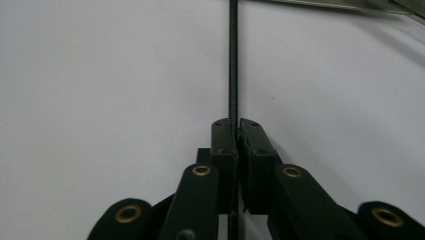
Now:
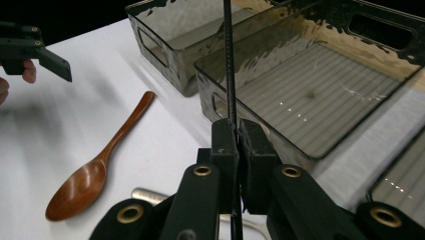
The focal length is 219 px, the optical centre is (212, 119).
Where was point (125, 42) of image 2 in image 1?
out of view
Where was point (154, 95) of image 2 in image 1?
out of view
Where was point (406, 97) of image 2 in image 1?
out of view
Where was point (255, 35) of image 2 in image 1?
out of view
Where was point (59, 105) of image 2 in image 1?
out of view
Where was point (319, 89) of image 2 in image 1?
out of view
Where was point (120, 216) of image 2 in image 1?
on the gripper
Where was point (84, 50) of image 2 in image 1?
out of view
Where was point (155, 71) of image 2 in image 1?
out of view
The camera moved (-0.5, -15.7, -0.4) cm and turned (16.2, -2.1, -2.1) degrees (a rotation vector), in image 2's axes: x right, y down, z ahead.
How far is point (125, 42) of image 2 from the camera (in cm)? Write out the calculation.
Match in image 1: out of view, so can't triangulate
Estimated depth ≈ 41.2 cm
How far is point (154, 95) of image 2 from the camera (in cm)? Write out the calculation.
Match in image 1: out of view, so can't triangulate
Estimated depth ≈ 30.6 cm
